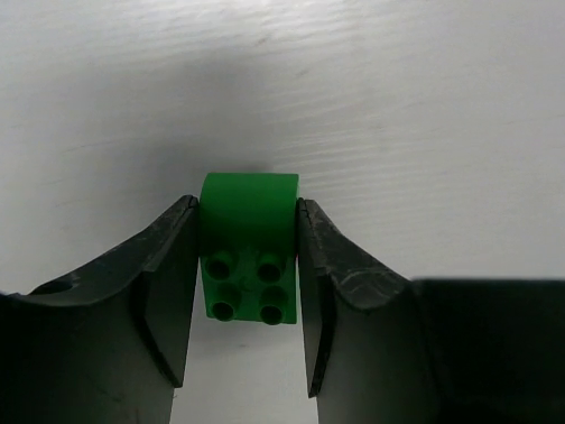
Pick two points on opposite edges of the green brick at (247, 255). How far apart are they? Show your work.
Physical size: about 4.9 cm
Endpoints: (247, 320), (248, 174)
Size in the image = sqrt((248 - 247)^2 + (320 - 174)^2) = 146 px
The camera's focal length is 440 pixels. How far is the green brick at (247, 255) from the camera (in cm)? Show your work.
Depth = focal length * physical size / size in the image = 440 * 4.9 / 146 = 14.8 cm
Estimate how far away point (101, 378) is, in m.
0.063
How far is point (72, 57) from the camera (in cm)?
16.1
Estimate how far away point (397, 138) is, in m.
0.183
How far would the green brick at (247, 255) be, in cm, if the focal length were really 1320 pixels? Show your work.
Depth = focal length * physical size / size in the image = 1320 * 4.9 / 146 = 44.3 cm
